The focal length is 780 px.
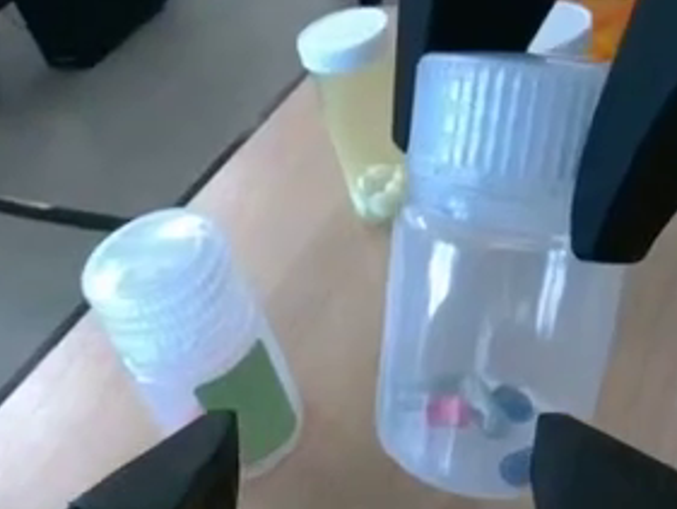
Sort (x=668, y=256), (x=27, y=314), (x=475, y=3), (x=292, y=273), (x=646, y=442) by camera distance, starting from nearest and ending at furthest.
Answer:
(x=475, y=3), (x=646, y=442), (x=668, y=256), (x=292, y=273), (x=27, y=314)

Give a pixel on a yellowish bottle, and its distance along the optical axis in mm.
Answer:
(352, 104), 232 mm

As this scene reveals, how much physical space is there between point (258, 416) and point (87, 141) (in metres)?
2.644

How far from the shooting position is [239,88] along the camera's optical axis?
2663 mm

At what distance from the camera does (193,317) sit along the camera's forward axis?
15.3cm

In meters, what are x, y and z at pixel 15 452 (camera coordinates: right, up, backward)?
(-0.091, -0.056, -0.214)

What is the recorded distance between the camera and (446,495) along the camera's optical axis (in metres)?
0.169

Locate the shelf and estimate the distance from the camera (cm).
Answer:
(34, 454), 21.2 cm

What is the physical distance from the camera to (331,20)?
0.750 feet

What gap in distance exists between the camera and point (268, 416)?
17.6 cm

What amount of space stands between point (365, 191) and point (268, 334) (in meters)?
0.090

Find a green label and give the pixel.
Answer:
(251, 404)

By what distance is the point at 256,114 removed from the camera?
2.485 metres

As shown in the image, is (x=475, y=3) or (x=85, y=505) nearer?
(x=85, y=505)

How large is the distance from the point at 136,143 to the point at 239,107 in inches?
13.98

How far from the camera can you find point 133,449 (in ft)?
0.669

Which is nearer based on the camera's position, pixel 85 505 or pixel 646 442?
pixel 85 505

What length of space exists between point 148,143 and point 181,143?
134 mm

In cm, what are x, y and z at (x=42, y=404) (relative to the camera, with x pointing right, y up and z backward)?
(-8.8, -4.4, -22.7)

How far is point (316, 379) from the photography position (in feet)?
0.675
